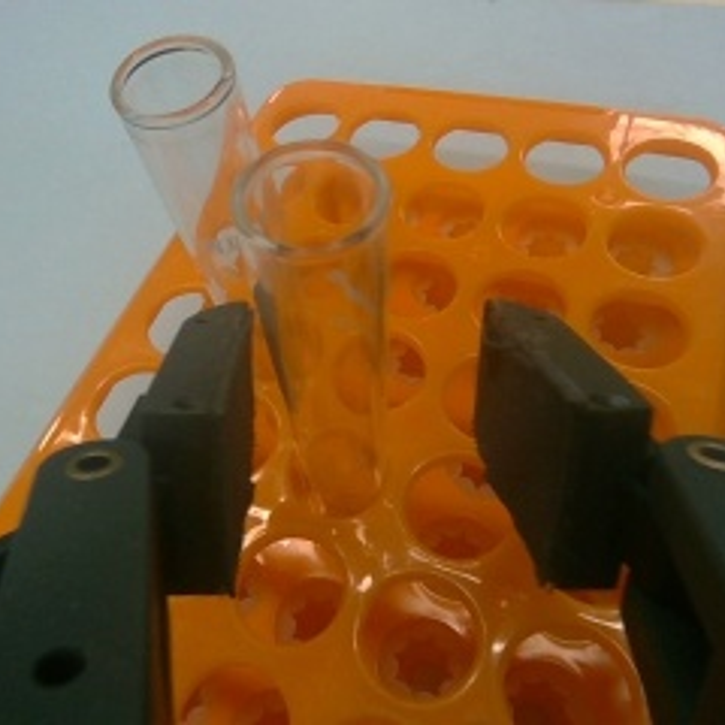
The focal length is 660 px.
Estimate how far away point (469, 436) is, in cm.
12.0
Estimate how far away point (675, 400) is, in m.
0.116
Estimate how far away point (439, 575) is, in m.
0.106
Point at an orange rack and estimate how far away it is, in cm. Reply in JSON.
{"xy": [572, 212], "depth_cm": 14.5}
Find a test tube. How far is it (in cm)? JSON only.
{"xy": [176, 89], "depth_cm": 8.2}
